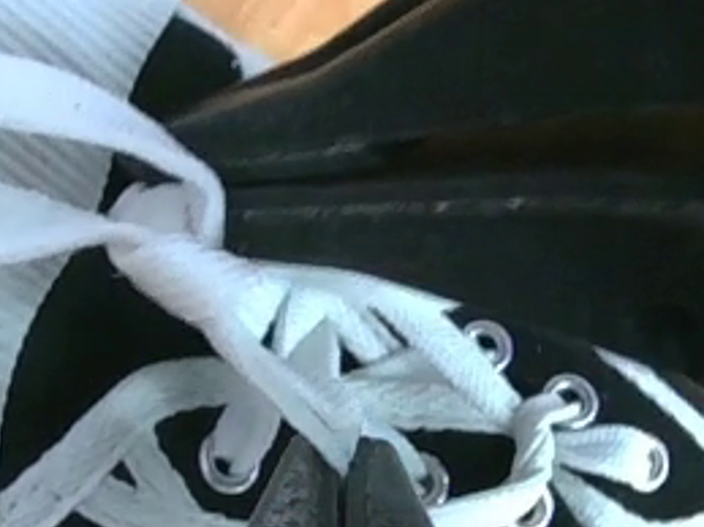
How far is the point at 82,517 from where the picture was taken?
14.3 centimetres

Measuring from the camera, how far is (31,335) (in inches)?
5.49

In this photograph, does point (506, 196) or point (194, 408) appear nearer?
point (506, 196)

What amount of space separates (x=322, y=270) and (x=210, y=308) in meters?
0.014

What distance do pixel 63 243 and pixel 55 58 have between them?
0.092 feet

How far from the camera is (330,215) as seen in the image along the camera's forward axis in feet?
0.410

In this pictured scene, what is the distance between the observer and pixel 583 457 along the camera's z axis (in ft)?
0.559

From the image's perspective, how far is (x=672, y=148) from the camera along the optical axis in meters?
0.102

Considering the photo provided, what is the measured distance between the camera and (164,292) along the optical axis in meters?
0.137

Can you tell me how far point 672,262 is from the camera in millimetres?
98

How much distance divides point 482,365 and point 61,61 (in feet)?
0.222

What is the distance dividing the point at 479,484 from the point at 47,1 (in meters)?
0.086

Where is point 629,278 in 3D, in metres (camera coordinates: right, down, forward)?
(0.024, 0.001, 0.103)

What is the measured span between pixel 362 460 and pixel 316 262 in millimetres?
23

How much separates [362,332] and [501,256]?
3.7 centimetres

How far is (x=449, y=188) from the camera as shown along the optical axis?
116 mm

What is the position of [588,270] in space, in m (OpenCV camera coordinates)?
(0.021, 0.001, 0.106)

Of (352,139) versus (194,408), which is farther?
(194,408)

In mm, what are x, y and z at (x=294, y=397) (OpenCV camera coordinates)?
(-6, 15, 133)

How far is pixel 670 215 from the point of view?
97 millimetres
